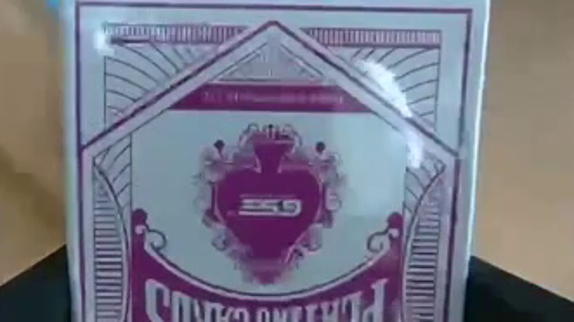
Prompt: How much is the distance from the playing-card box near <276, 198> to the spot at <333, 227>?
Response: 1.0 centimetres

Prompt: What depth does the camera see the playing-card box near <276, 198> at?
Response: 8.7 centimetres

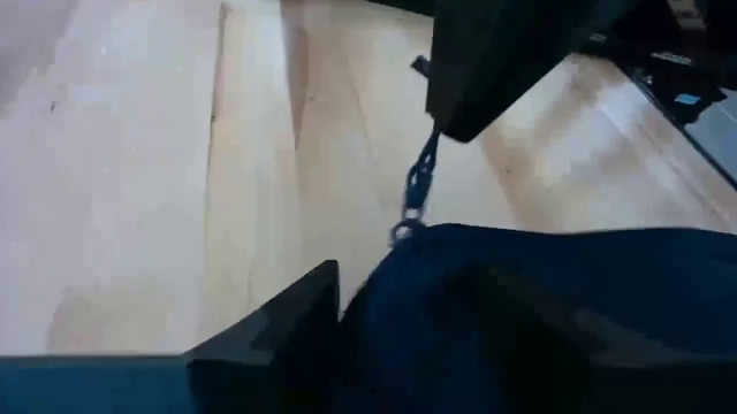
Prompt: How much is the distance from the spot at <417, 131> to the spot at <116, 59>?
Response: 18.1 centimetres

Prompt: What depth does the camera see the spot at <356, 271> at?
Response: 17.2 centimetres

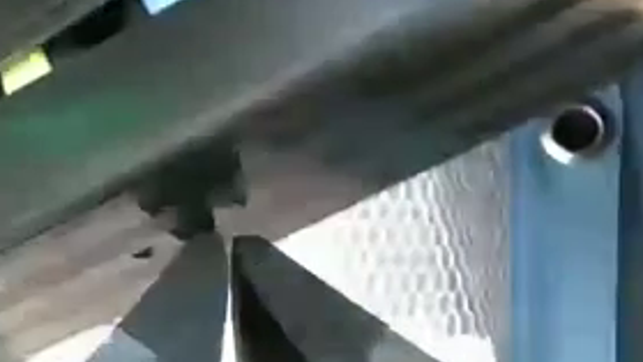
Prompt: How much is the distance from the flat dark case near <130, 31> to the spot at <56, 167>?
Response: 2.0 centimetres

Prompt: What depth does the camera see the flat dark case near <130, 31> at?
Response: 9.3 centimetres

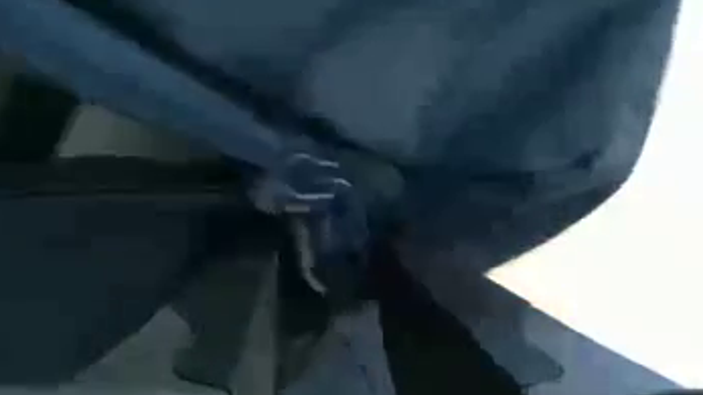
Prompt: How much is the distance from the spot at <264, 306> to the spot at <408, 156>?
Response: 3.6 centimetres

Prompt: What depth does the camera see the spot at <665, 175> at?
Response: 24.6 centimetres

